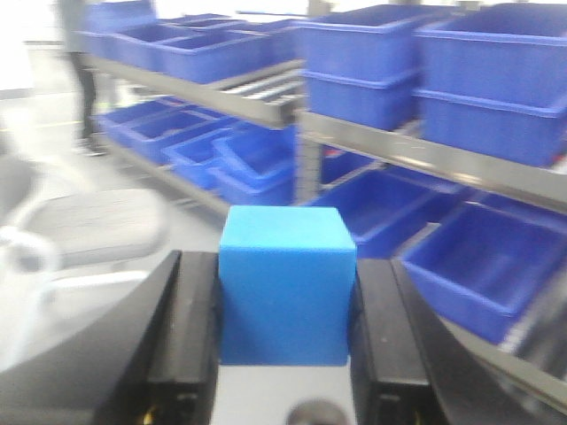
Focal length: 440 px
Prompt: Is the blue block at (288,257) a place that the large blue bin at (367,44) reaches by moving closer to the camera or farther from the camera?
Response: Closer.

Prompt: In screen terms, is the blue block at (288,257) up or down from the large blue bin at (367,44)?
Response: Down.

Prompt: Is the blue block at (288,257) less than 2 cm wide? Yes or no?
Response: No.

